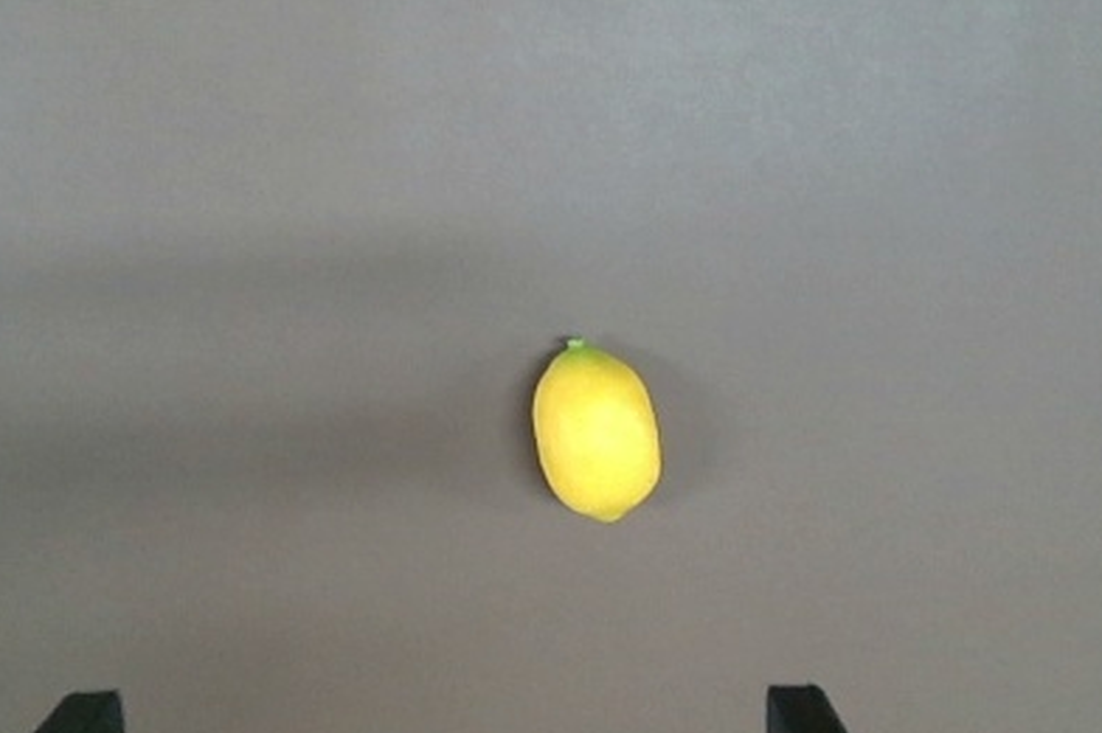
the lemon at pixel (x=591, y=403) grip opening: 5.6 centimetres
